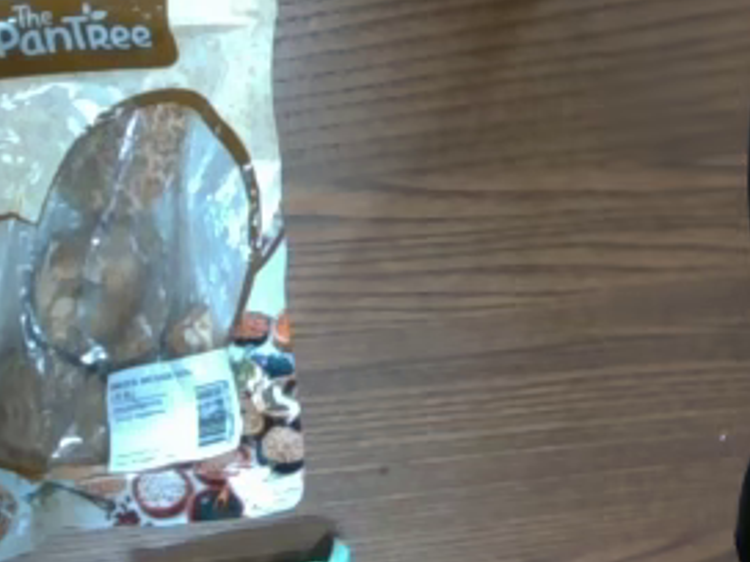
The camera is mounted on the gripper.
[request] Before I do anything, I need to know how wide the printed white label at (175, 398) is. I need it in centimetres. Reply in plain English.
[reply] About 4.6 centimetres.
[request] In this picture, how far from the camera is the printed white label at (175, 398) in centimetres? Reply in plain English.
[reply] About 31.5 centimetres.
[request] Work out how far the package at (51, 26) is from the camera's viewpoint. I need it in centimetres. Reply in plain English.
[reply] Its depth is about 29.6 centimetres.
